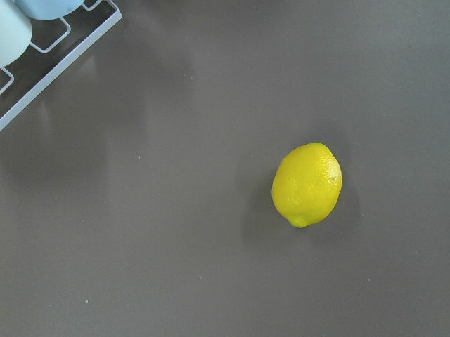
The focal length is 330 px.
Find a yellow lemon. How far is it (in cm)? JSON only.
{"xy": [306, 185], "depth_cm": 31.1}
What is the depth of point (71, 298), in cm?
35.0
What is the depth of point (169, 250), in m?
0.36
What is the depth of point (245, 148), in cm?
37.5
